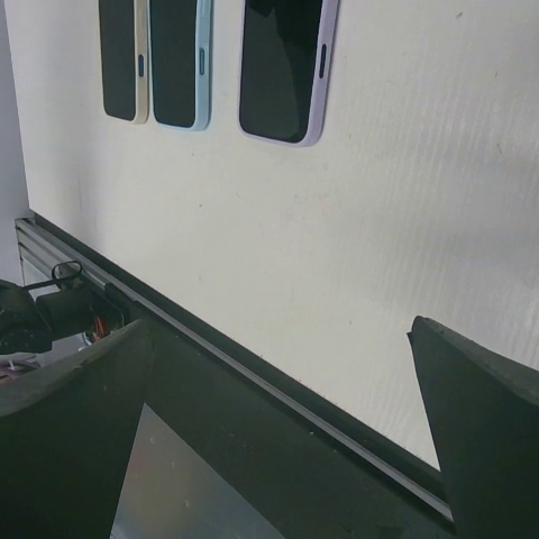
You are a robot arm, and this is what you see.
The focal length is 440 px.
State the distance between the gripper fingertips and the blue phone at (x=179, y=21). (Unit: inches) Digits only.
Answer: 11.9
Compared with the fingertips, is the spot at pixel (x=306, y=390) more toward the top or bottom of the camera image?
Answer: Bottom.
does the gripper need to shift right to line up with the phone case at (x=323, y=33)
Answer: Yes.
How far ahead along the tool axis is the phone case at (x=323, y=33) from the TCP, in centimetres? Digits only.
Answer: 19.2
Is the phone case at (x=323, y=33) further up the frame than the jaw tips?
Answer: Yes.
